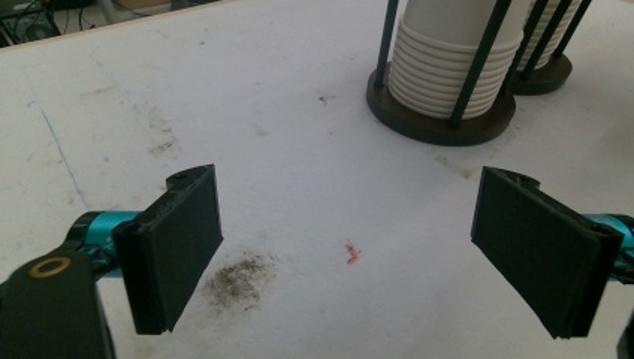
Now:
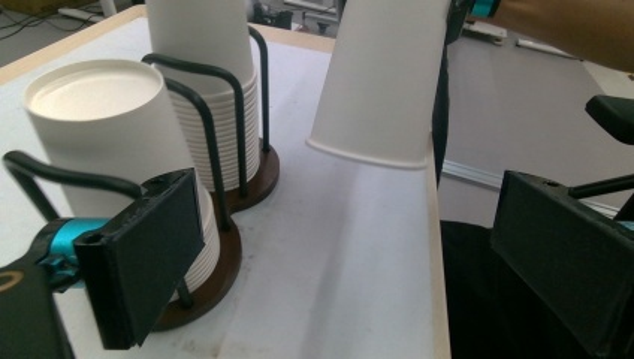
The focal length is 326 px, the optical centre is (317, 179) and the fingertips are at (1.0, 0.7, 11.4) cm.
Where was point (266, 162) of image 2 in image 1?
[556, 63]
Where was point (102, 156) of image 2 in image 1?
out of view
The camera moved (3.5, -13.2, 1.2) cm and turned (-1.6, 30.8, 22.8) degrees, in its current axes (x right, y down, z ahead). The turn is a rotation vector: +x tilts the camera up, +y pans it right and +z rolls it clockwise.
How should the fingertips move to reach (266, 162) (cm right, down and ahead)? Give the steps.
Same point in image 1: (556, 63)
Lens distortion: small
Corrected for the turn = (556, 63) rotated by (1.6, -30.8, -22.8) degrees = (301, 33)
Parallax in y = 33 - 162 = -129 px
Pixels from centre = 33 - 179 = -146 px
Depth = (focal length × move down - pixels from centre × move ahead) / parallax = (326 × (-13.2) - (-146) × 1.2) / (-129) = (-4303.2 - (-175.2)) / (-129) = -4128 / (-129) = 32.0 cm
Right of the camera = (x - centre x) × depth / focal length = (266 - 317) × 32.0 / 326 = -5.0 cm
Down from the camera = (y - centre y) × depth / focal length = (162 - 179) × 32.0 / 326 = -1.7 cm
Offset = (right, down, depth) - fingertips = (-5.0, -1.7, 32.0) - (1.0, 0.7, 11.4) = (-6.0, -2.4, 20.6) cm
Between the fingers? no
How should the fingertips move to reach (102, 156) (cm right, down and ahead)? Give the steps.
Same point in image 1: out of view, so can't triangulate
Depth by eye ≈ 13.2 cm
Right of the camera = (x - centre x) × depth / focal length = (102 - 317) × 13.2 / 326 = -8.7 cm
Down from the camera = (y - centre y) × depth / focal length = (156 - 179) × 13.2 / 326 = -0.9 cm
Offset = (right, down, depth) - fingertips = (-8.7, -0.9, 13.2) - (1.0, 0.7, 11.4) = (-9.7, -1.6, 1.8) cm
Between the fingers? no
